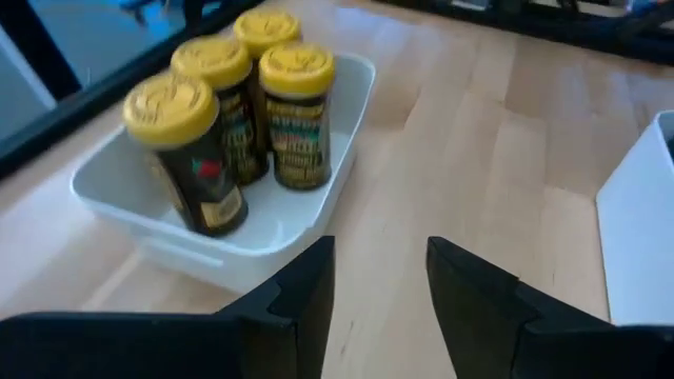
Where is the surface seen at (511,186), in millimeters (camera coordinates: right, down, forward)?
(155, -6, 308)

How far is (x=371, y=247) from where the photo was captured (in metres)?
0.262

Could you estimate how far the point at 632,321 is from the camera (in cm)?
21.9

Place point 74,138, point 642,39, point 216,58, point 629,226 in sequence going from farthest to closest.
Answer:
1. point 642,39
2. point 74,138
3. point 629,226
4. point 216,58

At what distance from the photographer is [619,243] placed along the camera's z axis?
252mm

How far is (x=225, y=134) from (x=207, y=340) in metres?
0.224

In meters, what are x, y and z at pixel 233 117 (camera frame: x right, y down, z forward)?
(-0.074, -0.052, 0.235)

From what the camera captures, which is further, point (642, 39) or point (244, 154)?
point (642, 39)

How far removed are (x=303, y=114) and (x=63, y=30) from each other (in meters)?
2.835

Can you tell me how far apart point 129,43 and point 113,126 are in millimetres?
2299

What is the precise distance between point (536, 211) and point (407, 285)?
0.458 ft

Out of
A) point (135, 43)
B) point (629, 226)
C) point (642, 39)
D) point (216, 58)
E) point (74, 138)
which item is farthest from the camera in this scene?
point (135, 43)

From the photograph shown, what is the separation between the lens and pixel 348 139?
1.078ft

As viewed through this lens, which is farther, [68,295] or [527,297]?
[68,295]

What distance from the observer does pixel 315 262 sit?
0.084 meters

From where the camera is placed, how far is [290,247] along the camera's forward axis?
0.174 meters

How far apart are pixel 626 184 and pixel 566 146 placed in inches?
3.76

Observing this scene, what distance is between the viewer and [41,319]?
3.6 centimetres

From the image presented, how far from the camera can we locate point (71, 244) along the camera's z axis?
0.829 feet

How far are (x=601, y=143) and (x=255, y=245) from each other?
361 mm

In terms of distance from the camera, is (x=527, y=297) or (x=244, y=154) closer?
(x=527, y=297)

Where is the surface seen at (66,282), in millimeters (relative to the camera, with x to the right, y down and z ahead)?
(-190, 62, 235)

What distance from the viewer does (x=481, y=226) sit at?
27.9cm
